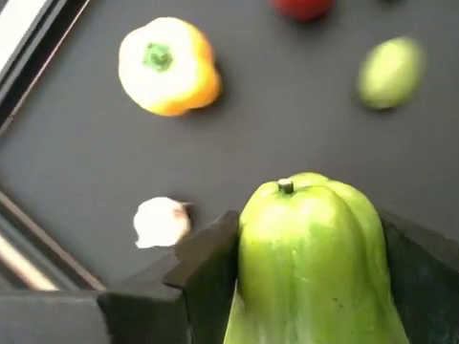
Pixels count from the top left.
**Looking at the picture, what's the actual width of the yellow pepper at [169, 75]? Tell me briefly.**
I'd put it at 81 mm.

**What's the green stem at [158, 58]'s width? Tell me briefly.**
22 mm wide.

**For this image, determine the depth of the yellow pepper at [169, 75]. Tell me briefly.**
The yellow pepper at [169, 75] sits about 250 mm away.

